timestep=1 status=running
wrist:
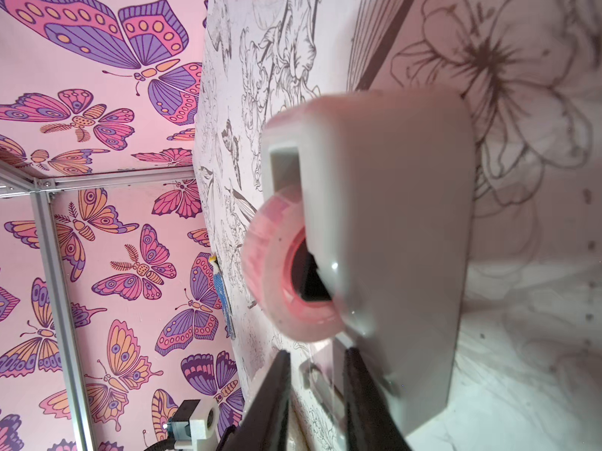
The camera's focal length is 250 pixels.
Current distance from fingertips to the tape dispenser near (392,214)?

64 mm

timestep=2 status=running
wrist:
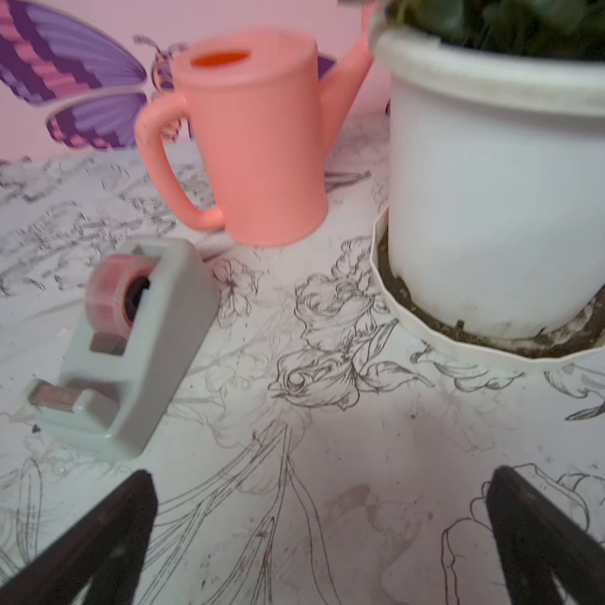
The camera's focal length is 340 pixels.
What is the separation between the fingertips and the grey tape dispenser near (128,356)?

135 mm

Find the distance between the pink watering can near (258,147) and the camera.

224 mm

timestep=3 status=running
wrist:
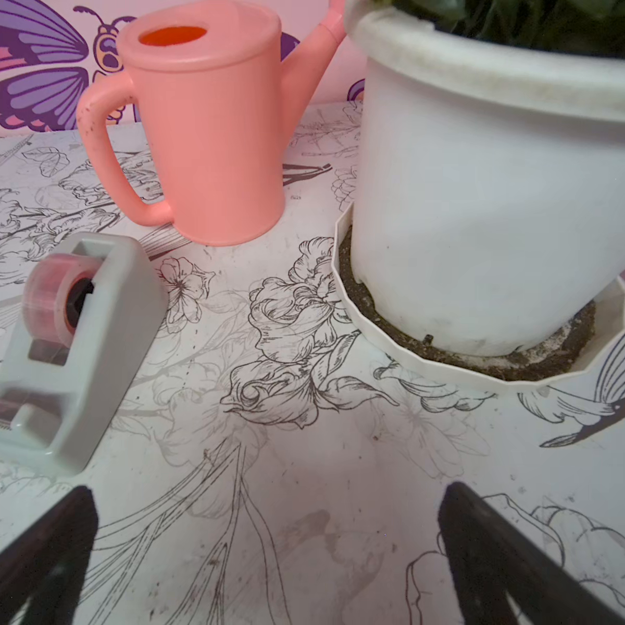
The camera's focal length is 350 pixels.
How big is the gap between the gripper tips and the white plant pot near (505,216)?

122 mm

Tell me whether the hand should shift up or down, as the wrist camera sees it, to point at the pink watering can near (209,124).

Up

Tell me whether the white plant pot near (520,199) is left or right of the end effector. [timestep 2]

Right

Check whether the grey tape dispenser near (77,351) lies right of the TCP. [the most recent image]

Nope

